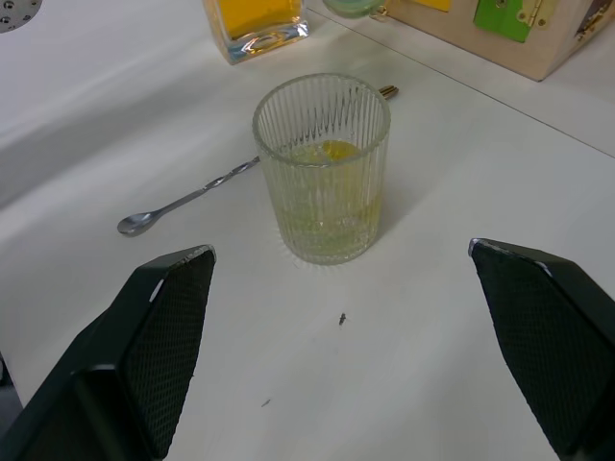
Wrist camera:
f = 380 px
Estimate how far from the lens pixel (531, 313) is. Report lengths in millimetres. Leave out the unit.
76
Estimate how far from the lens pixel (564, 324) is. Report lengths in millimetres. Leave out the unit.
67
Estimate how far from the lens the square bottle seen at (255, 16) is. Report lengths in millimetres. Leave out the unit.
354
Estimate how far from the lens pixel (297, 346) is. Report lengths in millimetres. Leave out the unit.
216
Estimate how far from the lens pixel (133, 105) is. Report lengths in millimetres. Leave out the unit.
354
Estimate how far from the lens pixel (363, 411) is. Report lengths in millimetres. Leave out the unit.
194
I'm wondering how far the square bottle seen at (255, 16) is from pixel (297, 346). Report lengths in millimetres. Leave out the unit.
305
If I'm looking through this camera, how far away is pixel (173, 146)? Report lengths in millimetres. Leave out the unit.
317
